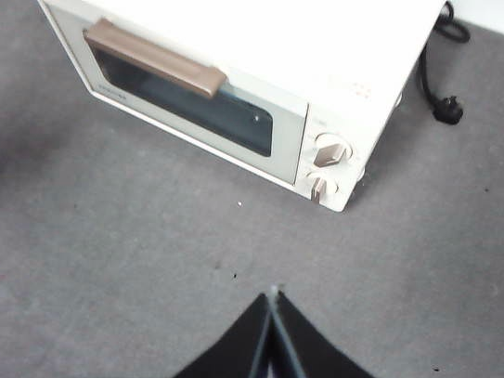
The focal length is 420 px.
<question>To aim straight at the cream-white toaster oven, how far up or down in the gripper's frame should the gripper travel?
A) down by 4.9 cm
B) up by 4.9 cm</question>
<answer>B</answer>
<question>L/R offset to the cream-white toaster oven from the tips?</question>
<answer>right by 0.9 cm</answer>
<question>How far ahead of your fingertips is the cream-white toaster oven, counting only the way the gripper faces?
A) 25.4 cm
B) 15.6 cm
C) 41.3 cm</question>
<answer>A</answer>
